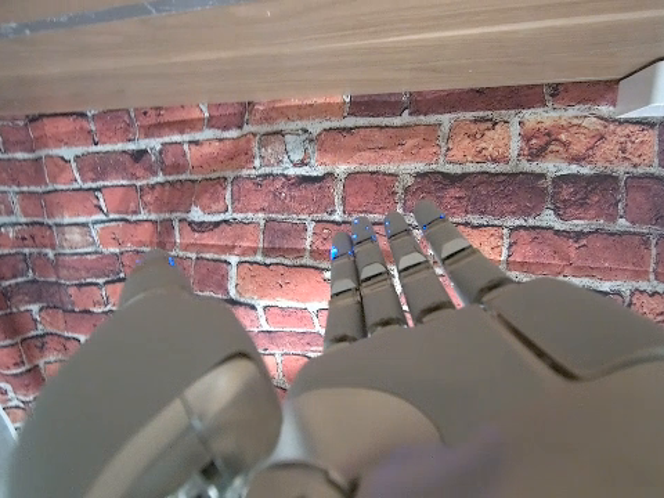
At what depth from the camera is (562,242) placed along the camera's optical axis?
15.58 inches

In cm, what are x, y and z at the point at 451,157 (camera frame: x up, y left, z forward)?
(12.0, -17.1, 43.8)

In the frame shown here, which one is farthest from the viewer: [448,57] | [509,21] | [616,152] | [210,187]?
[210,187]

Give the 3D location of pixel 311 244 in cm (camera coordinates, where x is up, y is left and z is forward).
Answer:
(0.7, 3.1, 49.3)

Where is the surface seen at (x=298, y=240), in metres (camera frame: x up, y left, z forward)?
(0.013, 0.054, 0.502)

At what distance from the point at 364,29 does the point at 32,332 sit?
98.5 cm

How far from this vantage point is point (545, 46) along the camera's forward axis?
0.32 meters

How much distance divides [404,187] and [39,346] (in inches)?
37.75

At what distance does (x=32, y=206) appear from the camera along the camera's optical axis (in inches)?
28.93

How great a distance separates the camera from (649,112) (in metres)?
0.38

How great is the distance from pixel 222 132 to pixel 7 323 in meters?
0.69

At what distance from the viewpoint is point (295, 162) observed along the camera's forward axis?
497mm

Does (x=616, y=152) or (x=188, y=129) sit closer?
(x=616, y=152)

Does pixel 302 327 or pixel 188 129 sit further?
pixel 188 129

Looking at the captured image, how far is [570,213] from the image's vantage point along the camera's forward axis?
1.302 feet

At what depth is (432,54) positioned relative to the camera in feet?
1.13

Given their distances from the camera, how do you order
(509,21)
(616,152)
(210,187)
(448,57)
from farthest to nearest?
1. (210,187)
2. (616,152)
3. (448,57)
4. (509,21)

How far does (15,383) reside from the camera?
754 mm

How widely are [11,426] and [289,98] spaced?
3.332 ft

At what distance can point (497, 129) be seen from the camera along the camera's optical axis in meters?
0.43

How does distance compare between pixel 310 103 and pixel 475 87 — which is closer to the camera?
pixel 475 87

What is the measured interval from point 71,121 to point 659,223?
103.6 cm

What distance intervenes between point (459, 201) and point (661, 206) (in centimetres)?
25.2
